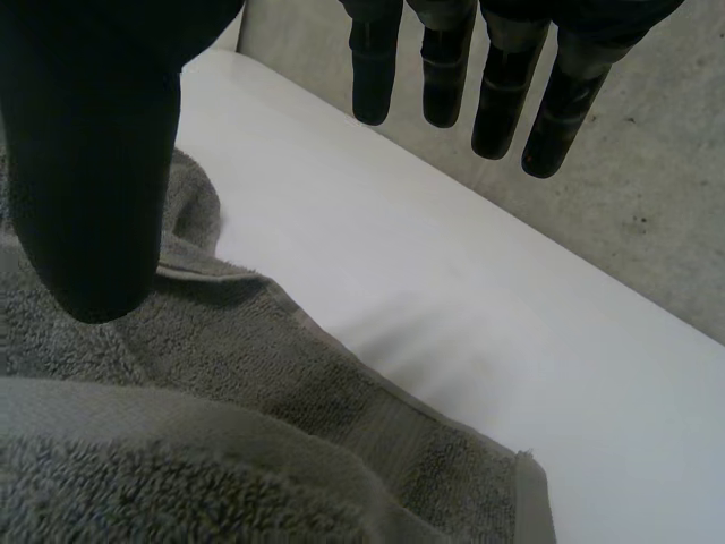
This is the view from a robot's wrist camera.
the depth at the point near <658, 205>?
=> 51.6 cm
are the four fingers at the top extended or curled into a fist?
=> They're extended, pointing down into the frame.
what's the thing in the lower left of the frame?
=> a grey towel
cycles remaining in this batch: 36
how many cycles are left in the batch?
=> There are 36 cycles left.
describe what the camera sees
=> A black robot hand reaches over a rumpled grey towel on a white surface, with speckled grey concrete behind it.
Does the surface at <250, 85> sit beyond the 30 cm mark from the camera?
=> Yes
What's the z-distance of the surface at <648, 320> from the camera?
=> 48.7 cm
